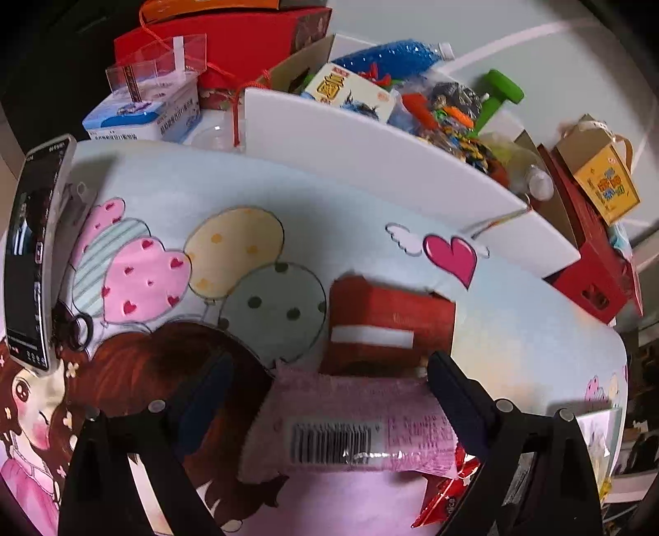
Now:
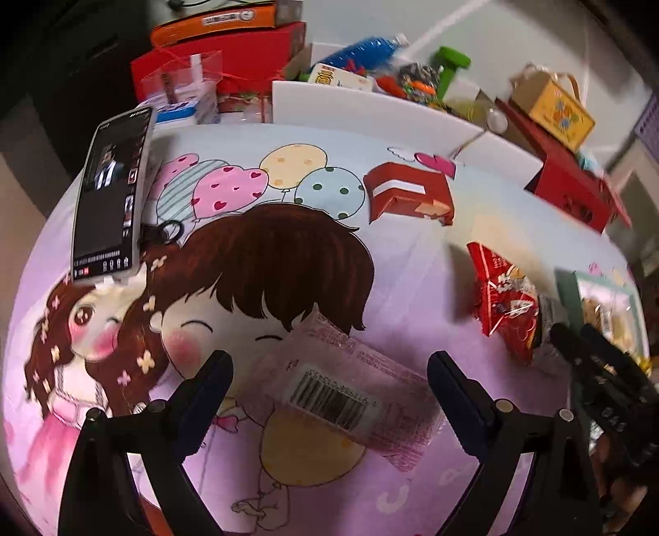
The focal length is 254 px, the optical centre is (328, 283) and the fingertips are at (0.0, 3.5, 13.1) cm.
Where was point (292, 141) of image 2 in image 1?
[245, 199]
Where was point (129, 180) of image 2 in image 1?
[36, 257]
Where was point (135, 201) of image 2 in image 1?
[42, 288]
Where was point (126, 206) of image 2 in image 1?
[35, 294]
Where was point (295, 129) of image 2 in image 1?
[263, 169]
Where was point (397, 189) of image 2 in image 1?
[366, 346]
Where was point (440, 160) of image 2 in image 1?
[458, 246]
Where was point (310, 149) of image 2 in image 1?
[264, 222]
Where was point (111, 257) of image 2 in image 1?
[31, 349]
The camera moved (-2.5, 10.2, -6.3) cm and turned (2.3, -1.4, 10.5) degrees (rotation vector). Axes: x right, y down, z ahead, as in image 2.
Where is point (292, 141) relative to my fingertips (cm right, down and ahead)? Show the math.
In image 1: (245, 199)
Lens distortion: too large to triangulate
Estimated depth ~ 22.3 cm
Right of the camera ~ -3.6 cm
Down from the camera ~ -14.2 cm
Offset = (right, down, depth) - fingertips = (-3.6, -14.2, 22.3) - (0.0, 3.5, 13.1) = (-3.6, -17.7, 9.2) cm
Between the fingers? no
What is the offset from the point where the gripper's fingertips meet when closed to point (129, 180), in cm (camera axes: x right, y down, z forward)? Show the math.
In image 1: (36, 257)
Lens distortion: too large to triangulate
Estimated depth ~ 14.2 cm
Right of the camera ~ -15.7 cm
Down from the camera ~ -8.1 cm
Offset = (right, down, depth) - fingertips = (-15.7, -8.1, 14.2) - (0.0, 3.5, 13.1) = (-15.7, -11.6, 1.1) cm
Between the fingers? no
